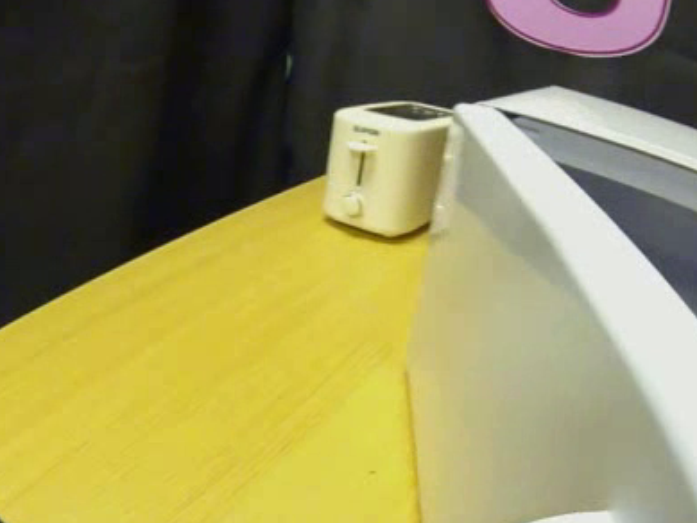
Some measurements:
- Now determine: the spot at (593,360) or the spot at (409,427), which is farther from the camera?
- the spot at (409,427)
- Report the depth value at the spot at (368,102). In centimeters, please.
- 91.9 cm
- what is distance of the spot at (135,498) to the camera
In centimeters, please.
- 31.2 cm
